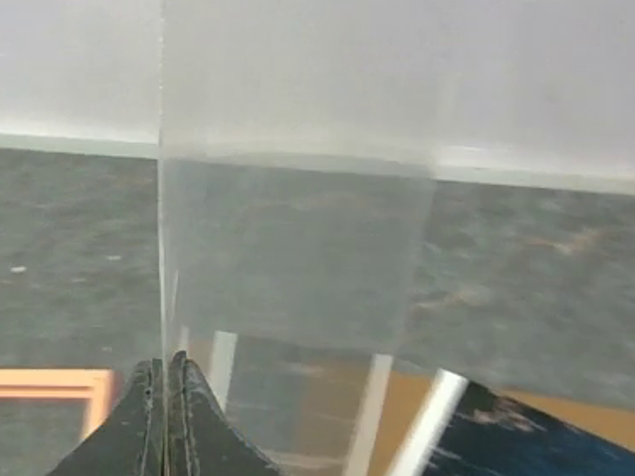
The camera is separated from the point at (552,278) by 63.9 centimeters.
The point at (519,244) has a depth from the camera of 66.0 centimeters.
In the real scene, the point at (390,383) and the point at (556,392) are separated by 12.0 centimeters, point to point.
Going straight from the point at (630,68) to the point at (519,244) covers 15.5 centimeters.
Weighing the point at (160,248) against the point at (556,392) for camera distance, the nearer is the point at (556,392).
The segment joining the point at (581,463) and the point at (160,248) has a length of 38.6 centimeters.
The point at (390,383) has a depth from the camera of 58.7 centimeters.
